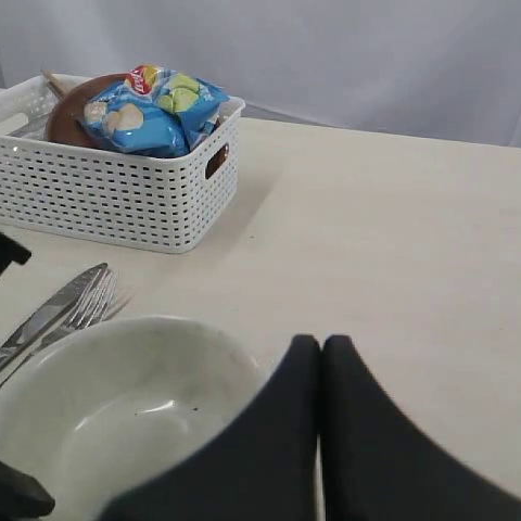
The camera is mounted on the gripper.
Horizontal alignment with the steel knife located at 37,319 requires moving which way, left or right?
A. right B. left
B
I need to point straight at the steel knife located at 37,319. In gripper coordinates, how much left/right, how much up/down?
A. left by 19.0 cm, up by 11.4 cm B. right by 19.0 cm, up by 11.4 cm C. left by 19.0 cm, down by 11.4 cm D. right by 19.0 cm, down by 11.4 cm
C
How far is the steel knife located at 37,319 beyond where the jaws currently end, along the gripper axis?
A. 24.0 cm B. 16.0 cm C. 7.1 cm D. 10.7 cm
A
